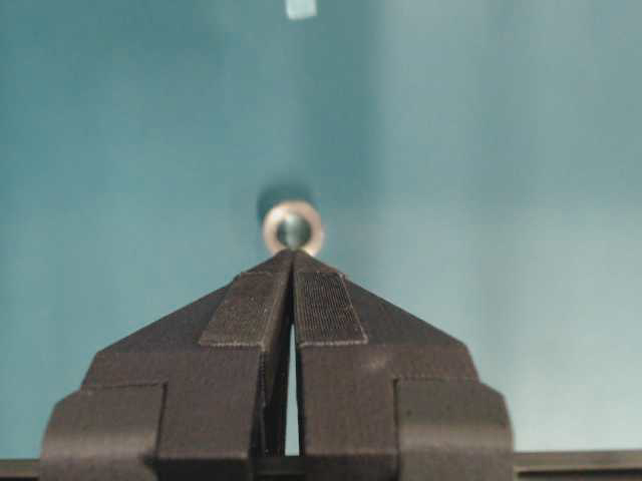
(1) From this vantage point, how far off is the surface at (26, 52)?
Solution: 27.2 cm
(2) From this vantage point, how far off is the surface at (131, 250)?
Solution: 28.5 cm
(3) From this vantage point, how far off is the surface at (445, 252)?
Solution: 28.7 cm
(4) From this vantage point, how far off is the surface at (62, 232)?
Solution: 28.3 cm
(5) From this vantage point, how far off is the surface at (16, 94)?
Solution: 27.5 cm
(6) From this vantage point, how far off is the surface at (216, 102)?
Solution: 27.7 cm
